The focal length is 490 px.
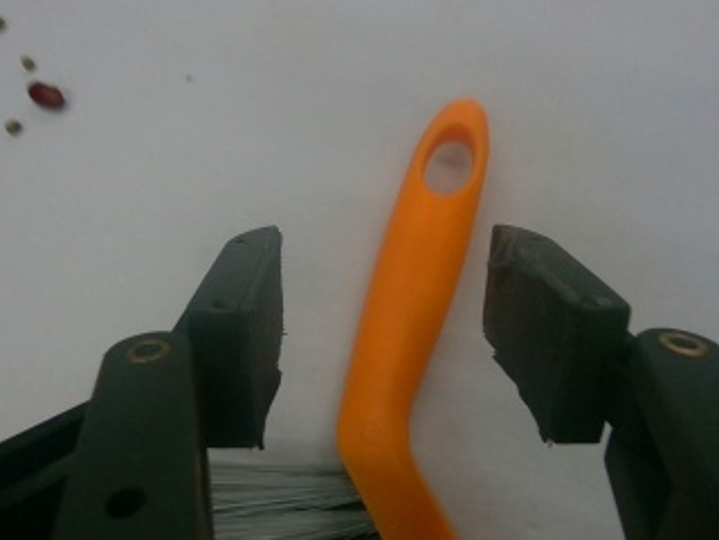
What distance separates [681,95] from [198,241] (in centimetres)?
17.3

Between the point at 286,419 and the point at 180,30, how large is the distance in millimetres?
155

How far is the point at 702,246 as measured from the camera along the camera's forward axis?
0.153 m

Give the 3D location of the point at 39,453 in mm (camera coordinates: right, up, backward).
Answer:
(-43, -25, -64)

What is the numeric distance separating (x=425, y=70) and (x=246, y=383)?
142mm

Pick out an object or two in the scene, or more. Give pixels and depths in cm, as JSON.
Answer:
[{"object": "hand brush", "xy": [412, 304], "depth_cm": 13.7}]

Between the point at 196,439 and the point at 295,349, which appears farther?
the point at 295,349

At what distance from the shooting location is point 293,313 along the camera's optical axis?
0.154 meters

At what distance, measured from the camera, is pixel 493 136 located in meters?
0.169

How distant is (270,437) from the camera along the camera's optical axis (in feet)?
0.469

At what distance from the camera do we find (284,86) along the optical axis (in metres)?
0.180

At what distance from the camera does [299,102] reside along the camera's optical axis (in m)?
0.178

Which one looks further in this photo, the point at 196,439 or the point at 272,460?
the point at 272,460

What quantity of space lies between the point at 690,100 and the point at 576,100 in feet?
0.126

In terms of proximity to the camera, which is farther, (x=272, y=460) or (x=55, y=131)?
(x=55, y=131)

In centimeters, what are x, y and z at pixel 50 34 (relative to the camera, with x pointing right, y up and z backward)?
(-12.6, 9.6, -19.5)

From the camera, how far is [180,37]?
19.0 centimetres

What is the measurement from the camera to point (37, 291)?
0.161 m
